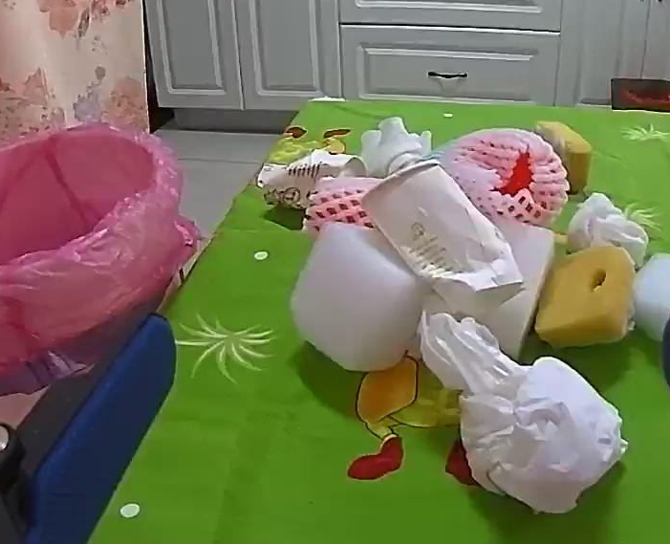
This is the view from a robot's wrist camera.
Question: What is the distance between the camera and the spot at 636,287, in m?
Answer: From the viewpoint of this photo, the spot at 636,287 is 0.346m away.

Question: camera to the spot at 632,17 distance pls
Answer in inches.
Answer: The spot at 632,17 has a depth from the camera of 62.0in.

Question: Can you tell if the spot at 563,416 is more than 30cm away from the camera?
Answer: no

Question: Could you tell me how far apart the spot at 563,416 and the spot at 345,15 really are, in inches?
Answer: Straight-line distance, the spot at 563,416 to the spot at 345,15: 71.9in.

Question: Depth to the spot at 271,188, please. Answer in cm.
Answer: The camera sees the spot at 271,188 at a depth of 48.8cm.

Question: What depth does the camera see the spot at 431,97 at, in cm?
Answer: The depth of the spot at 431,97 is 191.1cm.

